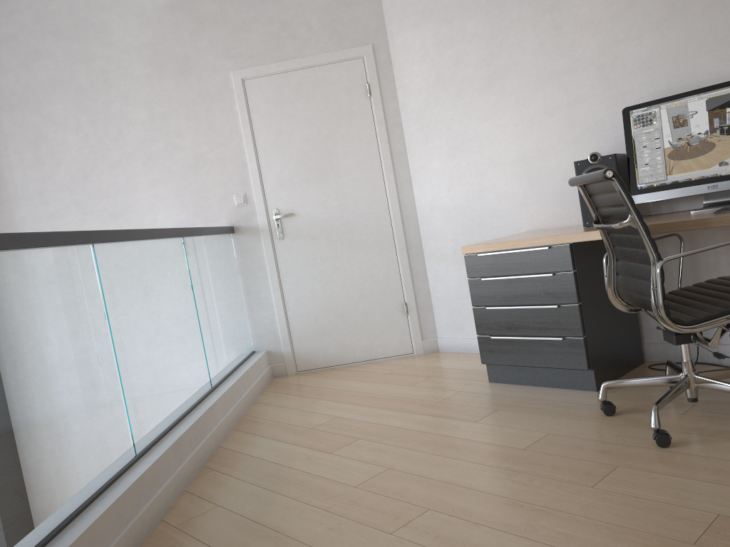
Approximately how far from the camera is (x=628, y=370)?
314 cm

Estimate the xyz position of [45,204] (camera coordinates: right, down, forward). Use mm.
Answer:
(-2250, -484, 4448)

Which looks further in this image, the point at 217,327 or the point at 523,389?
the point at 217,327

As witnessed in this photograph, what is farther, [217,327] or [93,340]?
[217,327]

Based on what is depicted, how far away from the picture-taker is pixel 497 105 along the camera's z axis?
3701 millimetres

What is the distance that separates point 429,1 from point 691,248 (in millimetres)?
2150

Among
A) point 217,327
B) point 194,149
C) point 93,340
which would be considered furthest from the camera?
point 194,149

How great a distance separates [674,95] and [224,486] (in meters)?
2.59

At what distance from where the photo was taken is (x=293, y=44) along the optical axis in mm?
4268

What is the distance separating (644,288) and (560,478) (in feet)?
2.50

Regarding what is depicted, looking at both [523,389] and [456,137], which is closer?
[523,389]

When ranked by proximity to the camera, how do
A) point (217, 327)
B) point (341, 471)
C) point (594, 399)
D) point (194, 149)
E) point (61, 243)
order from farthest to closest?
point (194, 149)
point (217, 327)
point (594, 399)
point (341, 471)
point (61, 243)

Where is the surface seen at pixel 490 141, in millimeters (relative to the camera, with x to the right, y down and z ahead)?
(752, -790, 3778)

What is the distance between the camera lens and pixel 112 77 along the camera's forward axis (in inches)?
171

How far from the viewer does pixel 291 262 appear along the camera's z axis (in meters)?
4.39

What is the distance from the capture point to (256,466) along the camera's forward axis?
2.72 meters

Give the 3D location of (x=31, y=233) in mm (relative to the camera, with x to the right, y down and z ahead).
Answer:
(-1038, -123, 1969)

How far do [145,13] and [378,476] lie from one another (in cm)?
353

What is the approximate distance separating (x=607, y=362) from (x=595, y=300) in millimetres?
310

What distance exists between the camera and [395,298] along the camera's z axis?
437 centimetres

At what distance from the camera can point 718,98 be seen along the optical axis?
2.73 m

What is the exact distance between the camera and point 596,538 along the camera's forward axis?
1.71m

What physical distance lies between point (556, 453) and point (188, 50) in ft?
11.5
